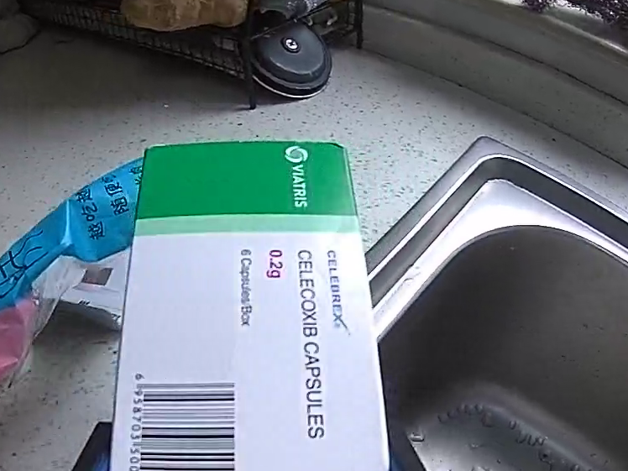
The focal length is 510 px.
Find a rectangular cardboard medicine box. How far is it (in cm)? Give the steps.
Position in the image: (248, 448)
Edge pixels: (115, 408), (382, 402)
Size in the image = √((382 − 115)² + (408 − 402)²) = 267 px
Actual size ≈ 5.5 cm
Depth = focal length × actual size / size in the image = 510 × 5.5 / 267 = 10.5 cm
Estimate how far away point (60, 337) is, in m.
0.240
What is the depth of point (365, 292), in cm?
11.2
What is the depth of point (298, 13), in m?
0.323
